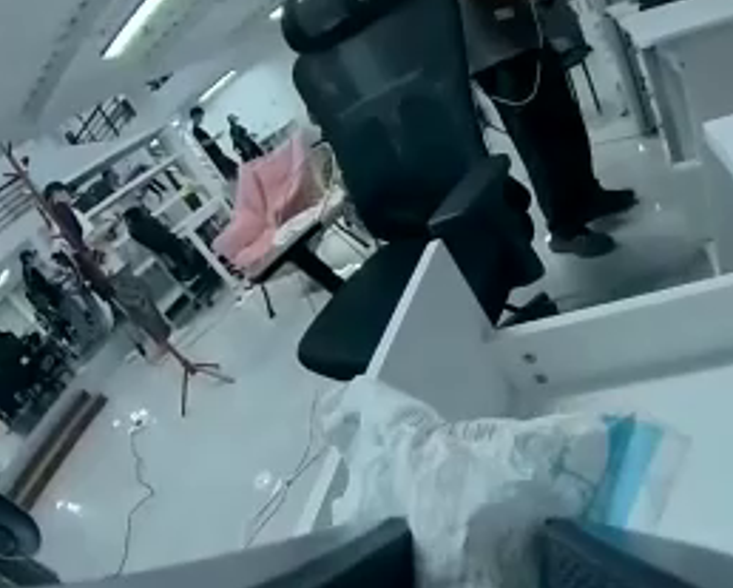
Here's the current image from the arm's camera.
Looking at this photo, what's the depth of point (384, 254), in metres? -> Maybe 1.209 m.
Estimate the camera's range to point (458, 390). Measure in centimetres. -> Maybe 34.5 cm.
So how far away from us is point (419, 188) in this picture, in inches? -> I'd say 42.0 in.
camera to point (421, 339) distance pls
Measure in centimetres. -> 32.5 cm, roughly.
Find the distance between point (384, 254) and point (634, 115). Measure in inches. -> Somewhere around 71.1 in.
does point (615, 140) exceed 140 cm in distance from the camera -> Yes.
